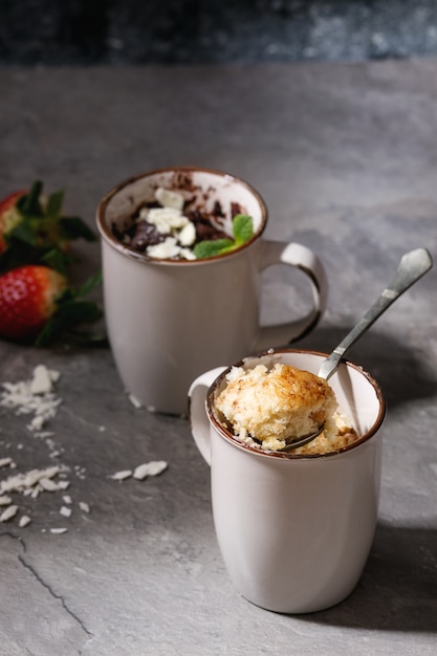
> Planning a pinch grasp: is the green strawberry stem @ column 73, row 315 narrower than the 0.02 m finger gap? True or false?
false
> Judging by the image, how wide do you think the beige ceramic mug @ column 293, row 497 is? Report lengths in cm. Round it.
7 cm
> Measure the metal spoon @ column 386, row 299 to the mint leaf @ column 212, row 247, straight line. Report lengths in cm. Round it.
12 cm
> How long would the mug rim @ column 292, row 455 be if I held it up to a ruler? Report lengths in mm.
78 mm
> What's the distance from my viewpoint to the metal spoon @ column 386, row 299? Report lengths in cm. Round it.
77 cm
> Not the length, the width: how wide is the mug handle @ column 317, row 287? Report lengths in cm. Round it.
4 cm
